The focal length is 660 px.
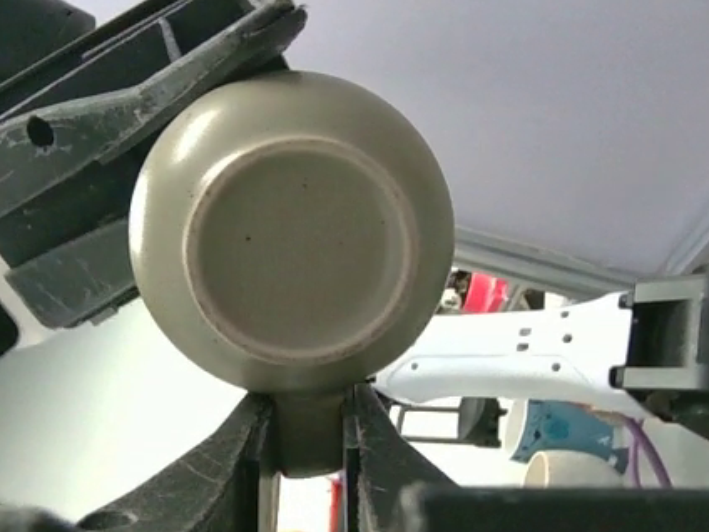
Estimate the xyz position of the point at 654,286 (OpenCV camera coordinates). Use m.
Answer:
(0.166, 0.012, 0.364)

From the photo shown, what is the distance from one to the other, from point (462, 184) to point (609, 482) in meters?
0.340

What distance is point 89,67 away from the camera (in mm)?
163

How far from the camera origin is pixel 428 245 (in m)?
0.122

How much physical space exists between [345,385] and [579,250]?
66.5cm

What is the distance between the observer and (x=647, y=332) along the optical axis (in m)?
0.359

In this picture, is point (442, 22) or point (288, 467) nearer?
point (288, 467)

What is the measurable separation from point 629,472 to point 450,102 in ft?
1.353

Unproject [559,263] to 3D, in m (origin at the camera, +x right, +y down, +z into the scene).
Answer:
(0.231, -0.002, 0.748)

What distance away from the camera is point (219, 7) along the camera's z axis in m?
0.169

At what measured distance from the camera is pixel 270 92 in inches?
4.71

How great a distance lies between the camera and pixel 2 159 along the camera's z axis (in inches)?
6.56

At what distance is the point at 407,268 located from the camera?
0.120 metres

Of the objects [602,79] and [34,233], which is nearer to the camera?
[34,233]

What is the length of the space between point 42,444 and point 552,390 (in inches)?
126.46

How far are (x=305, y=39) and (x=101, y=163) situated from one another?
49.4 cm

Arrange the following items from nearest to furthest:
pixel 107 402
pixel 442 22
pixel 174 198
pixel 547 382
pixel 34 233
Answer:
pixel 174 198 → pixel 34 233 → pixel 547 382 → pixel 442 22 → pixel 107 402

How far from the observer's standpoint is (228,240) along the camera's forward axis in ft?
0.375

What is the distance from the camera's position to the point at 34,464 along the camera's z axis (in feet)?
9.867

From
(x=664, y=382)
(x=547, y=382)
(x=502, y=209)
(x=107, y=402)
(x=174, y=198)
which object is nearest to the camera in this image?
(x=174, y=198)

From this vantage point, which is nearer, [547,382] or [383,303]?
[383,303]

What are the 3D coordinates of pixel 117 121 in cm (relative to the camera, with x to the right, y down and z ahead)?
(-5.6, -3.4, 15.8)

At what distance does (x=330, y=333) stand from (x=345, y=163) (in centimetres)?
3.0
